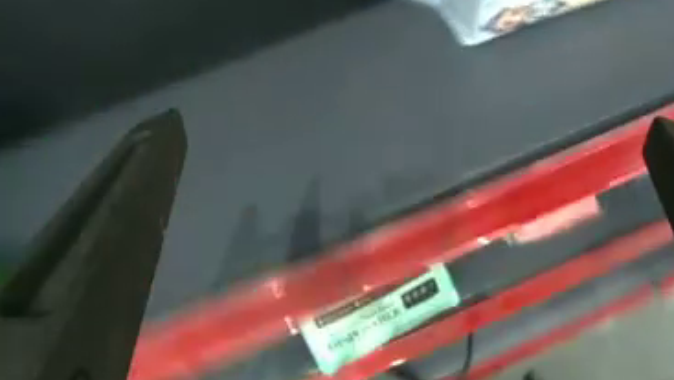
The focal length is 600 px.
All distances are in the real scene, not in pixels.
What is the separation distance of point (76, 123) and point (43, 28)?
0.084 metres

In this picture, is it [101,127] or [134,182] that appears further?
[101,127]

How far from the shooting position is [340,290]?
1.112 ft

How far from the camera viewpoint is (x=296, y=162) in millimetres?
347

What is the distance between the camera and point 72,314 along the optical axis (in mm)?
84

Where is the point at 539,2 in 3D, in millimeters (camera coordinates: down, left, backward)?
(-106, -115, -330)

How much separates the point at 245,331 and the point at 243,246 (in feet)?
0.156

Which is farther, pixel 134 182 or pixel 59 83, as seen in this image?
pixel 59 83

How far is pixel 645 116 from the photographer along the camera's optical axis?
33.8 centimetres

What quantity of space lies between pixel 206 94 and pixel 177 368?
0.525 feet

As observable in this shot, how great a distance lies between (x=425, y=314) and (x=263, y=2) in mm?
409

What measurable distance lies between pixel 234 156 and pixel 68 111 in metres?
0.114

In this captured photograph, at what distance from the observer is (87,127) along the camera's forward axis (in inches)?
14.72

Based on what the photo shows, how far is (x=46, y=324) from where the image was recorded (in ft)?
0.266

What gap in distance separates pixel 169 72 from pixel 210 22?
0.043 meters

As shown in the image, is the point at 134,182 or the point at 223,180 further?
the point at 223,180

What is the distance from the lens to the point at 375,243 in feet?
1.074

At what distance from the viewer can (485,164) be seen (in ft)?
1.088

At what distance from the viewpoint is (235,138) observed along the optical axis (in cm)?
35.8

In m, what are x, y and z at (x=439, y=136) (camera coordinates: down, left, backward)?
(-0.030, -0.059, -0.342)

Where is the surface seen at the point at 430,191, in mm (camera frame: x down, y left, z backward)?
(1, -52, -329)
